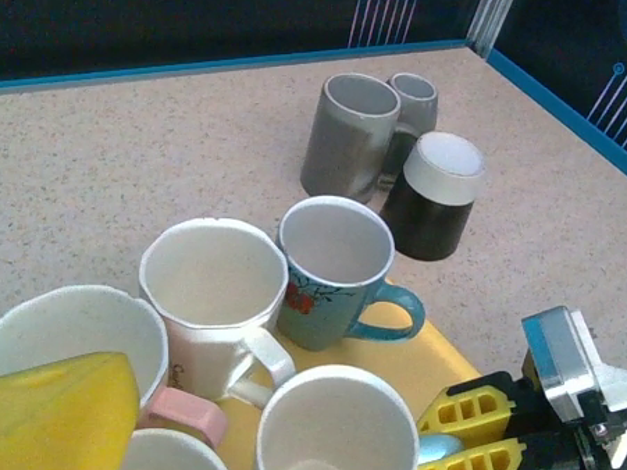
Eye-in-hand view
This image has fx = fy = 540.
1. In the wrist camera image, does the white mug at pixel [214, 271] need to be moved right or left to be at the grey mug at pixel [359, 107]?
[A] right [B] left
[A] right
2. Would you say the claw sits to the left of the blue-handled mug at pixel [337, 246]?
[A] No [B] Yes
[A] No
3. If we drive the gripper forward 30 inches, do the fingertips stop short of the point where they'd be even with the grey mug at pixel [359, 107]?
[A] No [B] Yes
[A] No
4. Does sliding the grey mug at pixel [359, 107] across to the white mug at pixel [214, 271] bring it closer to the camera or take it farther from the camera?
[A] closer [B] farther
[A] closer
